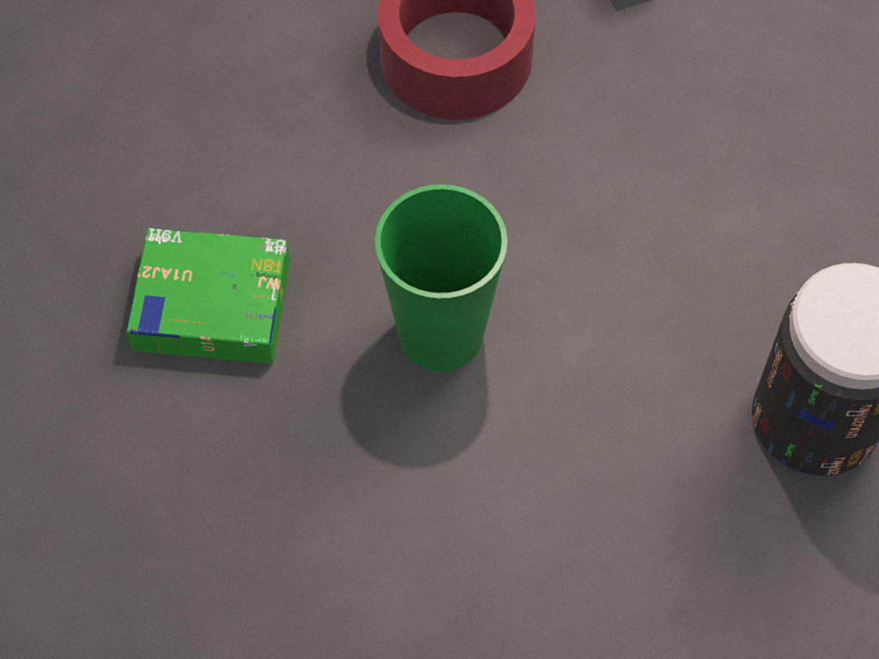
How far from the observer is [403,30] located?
46.18 inches

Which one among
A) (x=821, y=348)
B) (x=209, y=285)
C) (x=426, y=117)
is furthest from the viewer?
(x=426, y=117)

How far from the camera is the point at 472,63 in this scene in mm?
1116

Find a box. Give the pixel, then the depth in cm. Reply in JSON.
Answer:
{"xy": [209, 295], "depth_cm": 106.0}

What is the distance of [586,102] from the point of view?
3.805 ft

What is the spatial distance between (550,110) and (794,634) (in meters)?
0.384

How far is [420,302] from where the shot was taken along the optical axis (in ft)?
3.187

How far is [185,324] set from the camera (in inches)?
41.37

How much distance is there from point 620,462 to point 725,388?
0.273 ft

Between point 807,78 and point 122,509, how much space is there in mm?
535

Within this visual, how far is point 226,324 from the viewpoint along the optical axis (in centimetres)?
105.1

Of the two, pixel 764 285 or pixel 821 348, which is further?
pixel 764 285

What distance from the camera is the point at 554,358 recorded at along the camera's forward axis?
1.070 metres

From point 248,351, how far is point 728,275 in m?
0.305

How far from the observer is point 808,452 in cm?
100.3

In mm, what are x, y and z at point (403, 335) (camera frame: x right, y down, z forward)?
(-22, 3, 1040)

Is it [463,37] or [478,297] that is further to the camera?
[463,37]

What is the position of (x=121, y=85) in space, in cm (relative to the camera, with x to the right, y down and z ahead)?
(-21.4, -16.4, 116.7)
